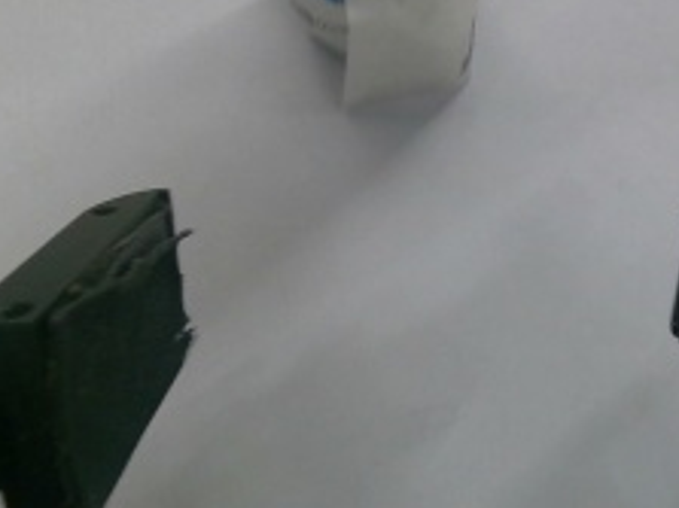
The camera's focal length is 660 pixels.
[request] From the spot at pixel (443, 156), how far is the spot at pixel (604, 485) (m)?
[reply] 0.079 metres
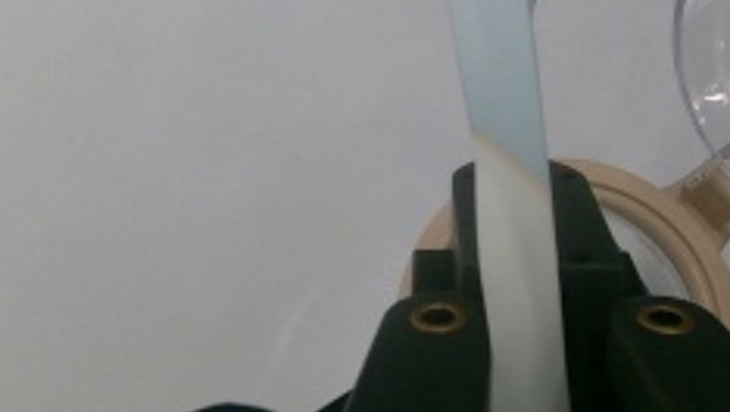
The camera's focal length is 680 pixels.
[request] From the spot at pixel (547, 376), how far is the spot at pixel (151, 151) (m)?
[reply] 0.215 metres
